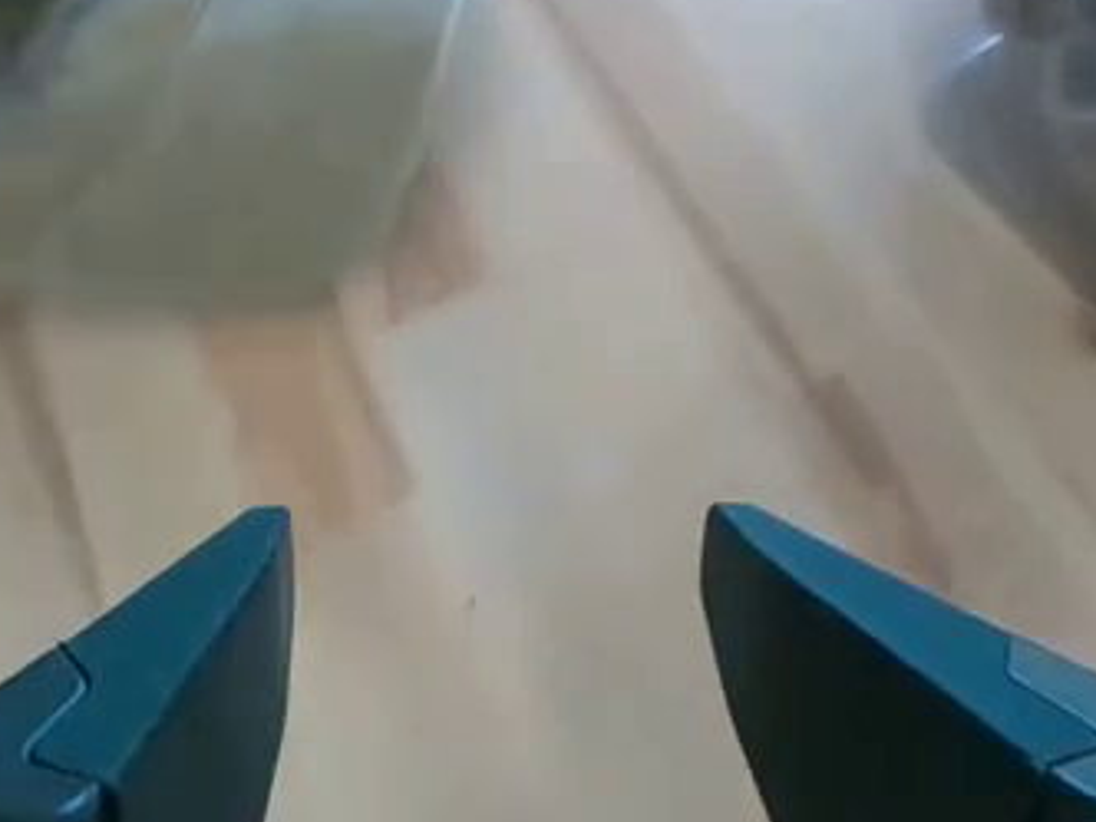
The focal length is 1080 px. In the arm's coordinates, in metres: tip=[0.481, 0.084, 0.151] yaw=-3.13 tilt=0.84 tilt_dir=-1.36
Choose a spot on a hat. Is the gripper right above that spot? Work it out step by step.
Hat: pixel (143, 107)
Spot straight below the gripper: (606, 762)
Gap right in the image ≈ -0.114 m
Gap up in the image ≈ 0.174 m
Image right, in the arm's axes = (cos(yaw), sin(yaw)) = (cos(-3.13), sin(-3.13)) = (-1.000, -0.012)
Image up, in the arm's axes = (-sin(yaw), cos(yaw)) = (0.012, -1.000)
Move = gap right × image right + gap up × image up = -0.114 × (-1.000, -0.012) + 0.174 × (0.012, -1.000) = (0.116, -0.173) m
Goal = tip + move = (0.481, 0.084) + (0.116, -0.173) = (0.597, -0.089) m
Length of the move = √(0.116² + (-0.173)²) = 0.208 m
Lined up (within 0.02 m)? 0.208 ≥ 0.02, so no
